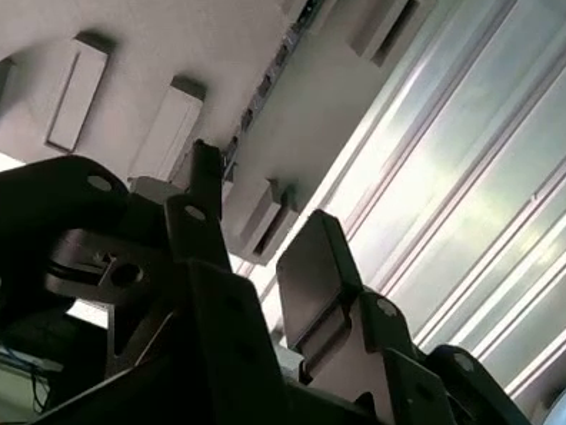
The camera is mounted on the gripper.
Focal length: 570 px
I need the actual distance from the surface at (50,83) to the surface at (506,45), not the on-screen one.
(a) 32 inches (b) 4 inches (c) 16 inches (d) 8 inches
(d)
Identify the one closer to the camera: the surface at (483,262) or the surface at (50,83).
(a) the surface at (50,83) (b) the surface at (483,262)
(a)
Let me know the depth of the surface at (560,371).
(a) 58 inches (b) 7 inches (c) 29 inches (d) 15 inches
(d)
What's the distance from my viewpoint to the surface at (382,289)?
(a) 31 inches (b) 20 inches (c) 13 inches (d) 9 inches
(c)
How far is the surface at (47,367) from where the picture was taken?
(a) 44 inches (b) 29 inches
(a)
